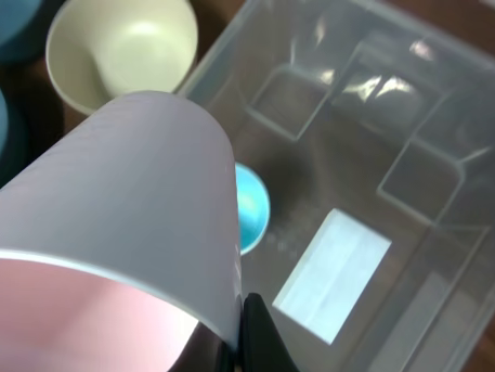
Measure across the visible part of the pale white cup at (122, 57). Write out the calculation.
True span ≈ 16.1 cm
Edges: (47, 57), (194, 57)
Span in pixels = 194 - 47 = 147 px
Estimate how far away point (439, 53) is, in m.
0.27
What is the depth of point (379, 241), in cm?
37.1
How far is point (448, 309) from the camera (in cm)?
26.8
